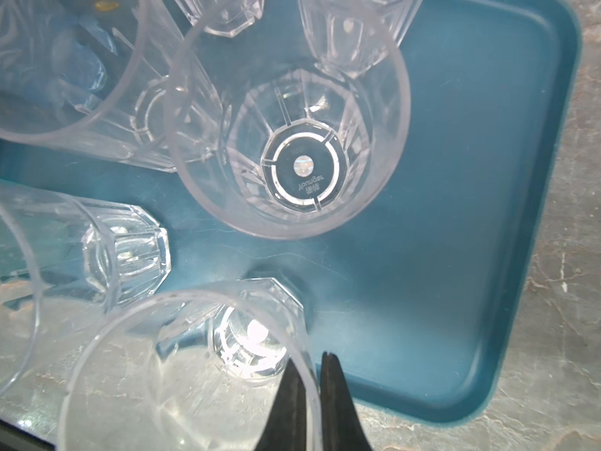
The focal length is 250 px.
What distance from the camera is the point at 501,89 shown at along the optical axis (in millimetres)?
162

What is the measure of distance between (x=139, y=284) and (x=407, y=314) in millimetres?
173

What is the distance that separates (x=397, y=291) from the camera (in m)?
0.168

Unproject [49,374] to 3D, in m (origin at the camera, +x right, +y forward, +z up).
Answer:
(-0.183, 0.193, -0.102)

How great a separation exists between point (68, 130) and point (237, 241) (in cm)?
10.4

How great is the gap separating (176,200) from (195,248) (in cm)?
3.5

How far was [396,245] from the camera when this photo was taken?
0.552 ft

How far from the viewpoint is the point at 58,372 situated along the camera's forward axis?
192 millimetres

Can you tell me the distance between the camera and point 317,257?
17.4 cm

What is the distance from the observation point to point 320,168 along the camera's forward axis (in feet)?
0.569

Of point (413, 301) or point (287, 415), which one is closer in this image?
point (287, 415)

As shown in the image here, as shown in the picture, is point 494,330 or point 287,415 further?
point 494,330

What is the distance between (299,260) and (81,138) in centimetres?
12.4

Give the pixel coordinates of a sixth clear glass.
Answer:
[185, 371]

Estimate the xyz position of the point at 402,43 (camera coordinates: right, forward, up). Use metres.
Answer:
(0.070, 0.169, 0.117)

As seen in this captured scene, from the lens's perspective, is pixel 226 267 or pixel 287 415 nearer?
pixel 287 415

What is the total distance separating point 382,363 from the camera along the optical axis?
6.66 inches

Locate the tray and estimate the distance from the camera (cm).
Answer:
[466,195], 16.3 cm

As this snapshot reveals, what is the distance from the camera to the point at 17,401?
19.5 cm
